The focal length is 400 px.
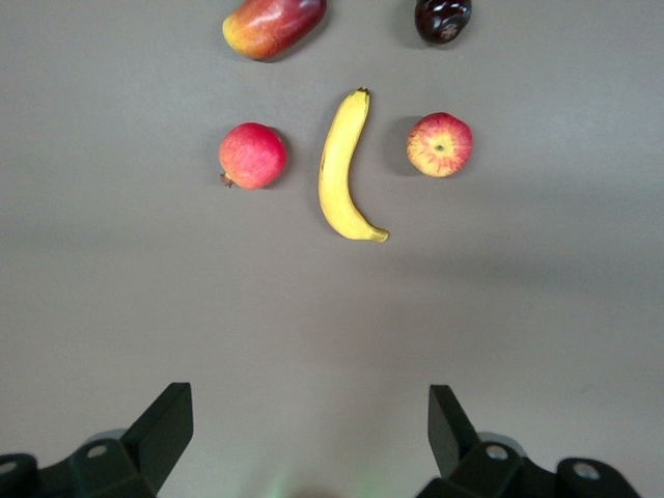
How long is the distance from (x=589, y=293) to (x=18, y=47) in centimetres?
82.0

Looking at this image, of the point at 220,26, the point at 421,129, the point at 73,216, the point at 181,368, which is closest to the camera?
the point at 421,129

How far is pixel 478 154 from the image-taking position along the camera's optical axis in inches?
20.10

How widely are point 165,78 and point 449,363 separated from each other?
0.553 metres

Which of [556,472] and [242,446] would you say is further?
[242,446]

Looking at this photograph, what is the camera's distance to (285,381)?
62.1 centimetres

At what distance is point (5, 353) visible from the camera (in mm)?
635

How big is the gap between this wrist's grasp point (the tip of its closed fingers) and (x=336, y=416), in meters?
0.508

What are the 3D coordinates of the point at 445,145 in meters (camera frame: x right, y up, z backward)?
(0.123, 0.121, -0.449)

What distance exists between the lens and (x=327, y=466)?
0.661m

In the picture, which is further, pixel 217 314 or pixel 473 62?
pixel 217 314

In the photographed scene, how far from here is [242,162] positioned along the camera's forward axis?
467mm

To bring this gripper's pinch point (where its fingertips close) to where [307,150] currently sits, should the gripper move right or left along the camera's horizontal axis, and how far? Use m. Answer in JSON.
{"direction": "left", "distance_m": 0.026}

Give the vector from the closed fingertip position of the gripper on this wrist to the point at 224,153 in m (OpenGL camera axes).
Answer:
(-0.120, 0.180, -0.307)

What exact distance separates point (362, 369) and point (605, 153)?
1.435 ft

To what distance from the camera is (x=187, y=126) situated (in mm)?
523

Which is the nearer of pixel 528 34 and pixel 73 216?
pixel 528 34

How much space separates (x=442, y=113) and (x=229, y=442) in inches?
23.32

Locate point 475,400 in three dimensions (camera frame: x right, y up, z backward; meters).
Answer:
(0.214, -0.225, -0.610)

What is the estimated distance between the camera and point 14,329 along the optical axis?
623 millimetres

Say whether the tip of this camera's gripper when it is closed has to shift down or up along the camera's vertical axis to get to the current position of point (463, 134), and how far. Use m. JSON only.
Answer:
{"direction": "up", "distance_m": 0.195}

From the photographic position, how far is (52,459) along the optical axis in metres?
0.689

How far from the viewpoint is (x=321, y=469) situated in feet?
2.178

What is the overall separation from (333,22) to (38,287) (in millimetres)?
566

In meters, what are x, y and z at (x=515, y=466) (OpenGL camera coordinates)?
(0.045, -0.053, -0.099)

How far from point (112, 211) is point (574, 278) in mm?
648

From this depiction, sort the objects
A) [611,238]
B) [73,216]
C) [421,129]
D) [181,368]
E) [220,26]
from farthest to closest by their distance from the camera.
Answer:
[181,368]
[73,216]
[611,238]
[220,26]
[421,129]
